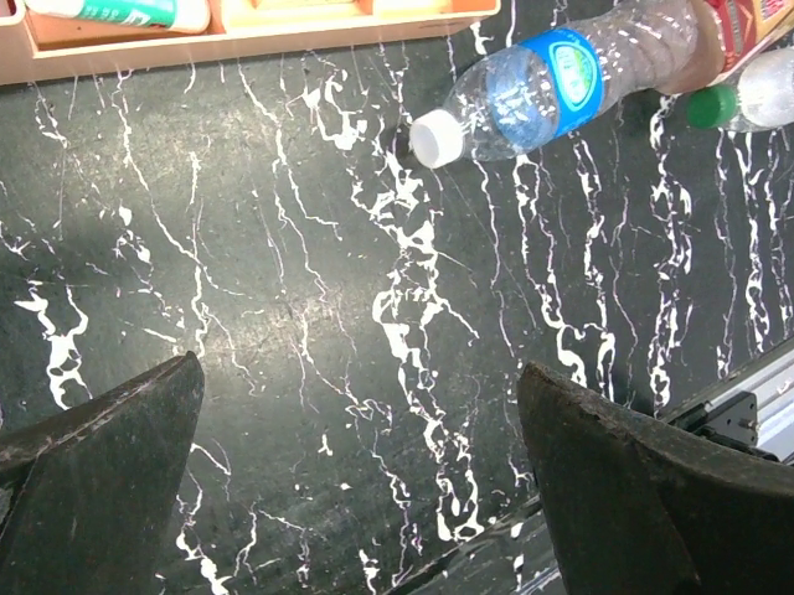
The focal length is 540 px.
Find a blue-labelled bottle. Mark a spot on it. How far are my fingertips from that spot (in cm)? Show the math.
Where the fingertips would meet: pixel (356, 370), depth ~ 14.9 cm
Blue-labelled bottle: pixel (539, 87), depth ~ 30.8 cm
Forward = object depth - fingertip depth = 30.8 - 14.9 = 15.9 cm
Right of the fingertips ~ 10.3 cm
Down from the fingertips ~ -14.3 cm
Straight-line distance = sqrt(forward**2 + right**2 + down**2) = sqrt(15.9**2 + 10.3**2 + (-14.3)**2) = 23.7 cm
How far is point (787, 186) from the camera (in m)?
0.542
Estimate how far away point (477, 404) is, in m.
0.401
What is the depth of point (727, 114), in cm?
41.0
